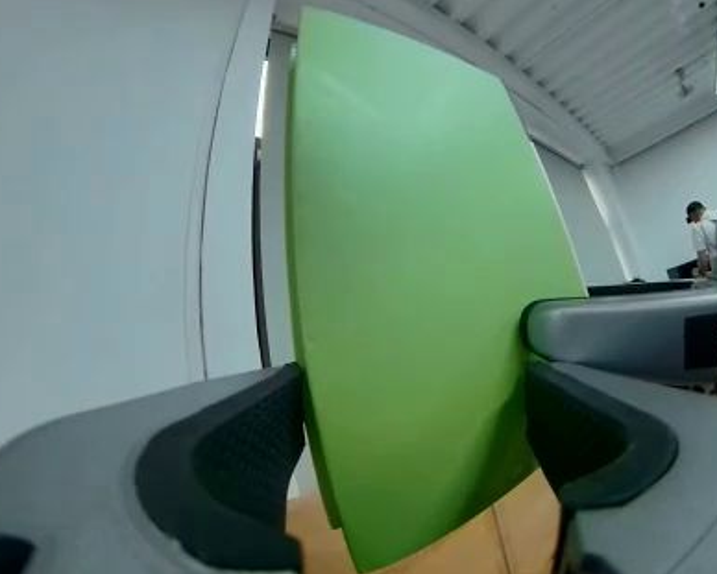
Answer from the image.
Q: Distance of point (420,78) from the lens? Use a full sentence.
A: In this image, the depth of point (420,78) is roughly 0.105 m.
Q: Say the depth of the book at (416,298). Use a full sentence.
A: The book at (416,298) lies at roughly 0.089 m from the camera.
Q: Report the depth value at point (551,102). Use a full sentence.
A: The camera is separated from point (551,102) by 1.692 m.
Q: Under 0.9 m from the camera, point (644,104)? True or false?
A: false
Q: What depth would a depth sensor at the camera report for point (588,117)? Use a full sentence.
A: The depth of point (588,117) is 1.901 m.
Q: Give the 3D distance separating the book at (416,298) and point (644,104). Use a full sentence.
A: The real-world distance between the book at (416,298) and point (644,104) is approximately 3.818 m.
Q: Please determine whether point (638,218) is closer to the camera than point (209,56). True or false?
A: false
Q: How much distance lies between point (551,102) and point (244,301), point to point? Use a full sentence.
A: The 3D distance between point (551,102) and point (244,301) comes to 2.705 m.
